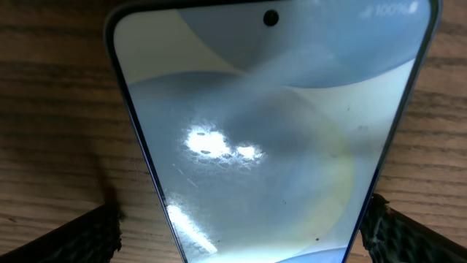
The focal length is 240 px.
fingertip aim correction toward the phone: right by 1 cm and up by 6 cm
